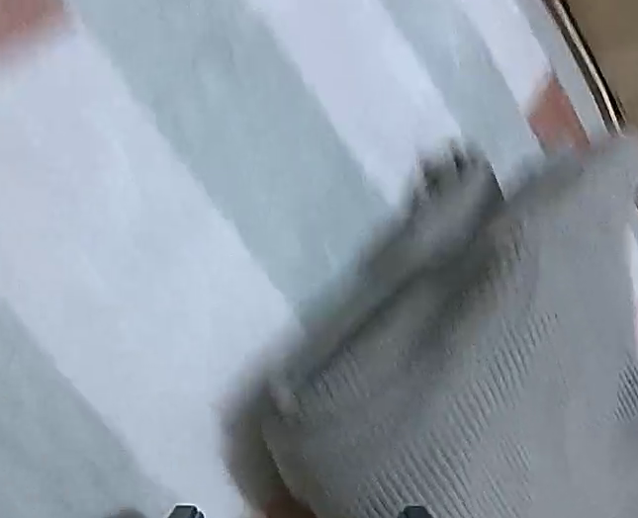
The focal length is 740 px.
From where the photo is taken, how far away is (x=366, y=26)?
278 millimetres

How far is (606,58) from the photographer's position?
457mm

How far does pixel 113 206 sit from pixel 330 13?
0.127 m

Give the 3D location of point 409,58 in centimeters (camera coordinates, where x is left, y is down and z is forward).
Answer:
(-3.7, -8.2, 29.3)

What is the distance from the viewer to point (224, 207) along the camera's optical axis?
20.7 cm

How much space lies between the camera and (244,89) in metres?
0.223

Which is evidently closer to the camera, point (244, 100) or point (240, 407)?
point (240, 407)

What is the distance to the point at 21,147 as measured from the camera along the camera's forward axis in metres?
0.166

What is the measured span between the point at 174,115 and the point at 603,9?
0.351m

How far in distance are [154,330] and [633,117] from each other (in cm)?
40.5

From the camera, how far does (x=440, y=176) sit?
0.289m

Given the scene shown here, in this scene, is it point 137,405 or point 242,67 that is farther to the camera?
point 242,67

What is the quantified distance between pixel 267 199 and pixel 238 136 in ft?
0.067

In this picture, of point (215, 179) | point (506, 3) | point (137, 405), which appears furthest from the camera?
point (506, 3)

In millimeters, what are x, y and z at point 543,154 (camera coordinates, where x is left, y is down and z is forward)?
(-115, -55, 365)

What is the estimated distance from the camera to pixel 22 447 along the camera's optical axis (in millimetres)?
148

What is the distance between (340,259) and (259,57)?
0.070 meters

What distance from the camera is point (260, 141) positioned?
0.730ft

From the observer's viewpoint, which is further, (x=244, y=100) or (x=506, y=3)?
(x=506, y=3)

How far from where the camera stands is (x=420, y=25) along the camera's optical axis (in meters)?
0.308

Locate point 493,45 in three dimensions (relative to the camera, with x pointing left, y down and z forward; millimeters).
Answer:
(-87, -109, 355)

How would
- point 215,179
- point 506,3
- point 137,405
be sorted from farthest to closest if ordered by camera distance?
point 506,3, point 215,179, point 137,405

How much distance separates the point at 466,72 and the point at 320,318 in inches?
6.31
